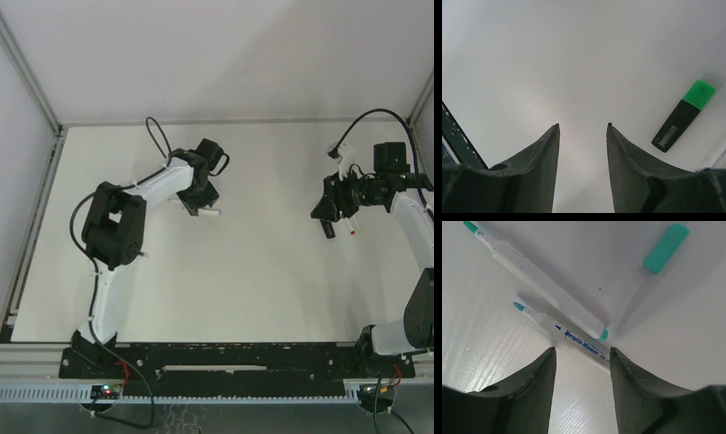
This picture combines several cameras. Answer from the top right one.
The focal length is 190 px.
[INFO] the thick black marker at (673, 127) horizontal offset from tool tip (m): 0.118 right
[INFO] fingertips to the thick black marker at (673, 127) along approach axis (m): 0.058
